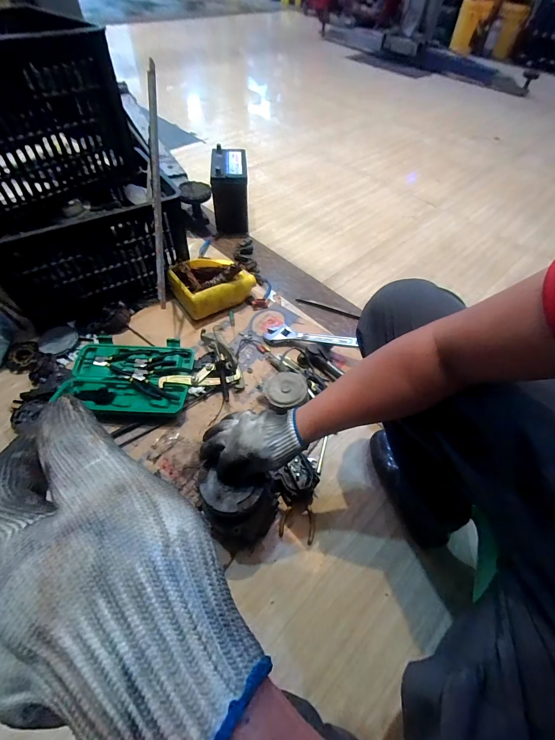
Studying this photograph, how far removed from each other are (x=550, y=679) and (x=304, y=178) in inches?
71.26

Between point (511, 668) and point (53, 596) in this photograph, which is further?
point (511, 668)

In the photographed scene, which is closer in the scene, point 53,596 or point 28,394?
point 53,596

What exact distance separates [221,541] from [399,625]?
1.156ft

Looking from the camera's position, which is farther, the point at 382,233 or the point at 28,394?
the point at 382,233

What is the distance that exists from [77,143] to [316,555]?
41.46 inches

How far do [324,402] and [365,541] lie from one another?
0.38 m

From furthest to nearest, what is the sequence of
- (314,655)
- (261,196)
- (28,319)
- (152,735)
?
1. (261,196)
2. (28,319)
3. (314,655)
4. (152,735)

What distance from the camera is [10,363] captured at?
83.5 cm

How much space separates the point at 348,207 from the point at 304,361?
986mm

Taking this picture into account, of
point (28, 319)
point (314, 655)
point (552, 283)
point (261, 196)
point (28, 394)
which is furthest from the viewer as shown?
point (261, 196)

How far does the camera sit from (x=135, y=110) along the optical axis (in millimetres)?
1447

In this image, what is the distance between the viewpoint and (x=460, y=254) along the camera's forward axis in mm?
1306

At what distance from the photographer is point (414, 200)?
1545 mm

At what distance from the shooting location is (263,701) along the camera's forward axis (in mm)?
98

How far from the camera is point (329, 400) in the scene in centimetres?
42.5

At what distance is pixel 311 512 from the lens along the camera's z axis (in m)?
0.66

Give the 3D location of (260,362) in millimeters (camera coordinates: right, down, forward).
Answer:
(-46, -22, 867)

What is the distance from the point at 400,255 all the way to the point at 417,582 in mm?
1104

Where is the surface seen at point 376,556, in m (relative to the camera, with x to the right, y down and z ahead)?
(0.193, 0.365, 0.616)

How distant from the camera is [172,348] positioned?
836 millimetres

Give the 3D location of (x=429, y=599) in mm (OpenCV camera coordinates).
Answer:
(282, 426, 584)

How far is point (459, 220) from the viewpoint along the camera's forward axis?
1473 mm
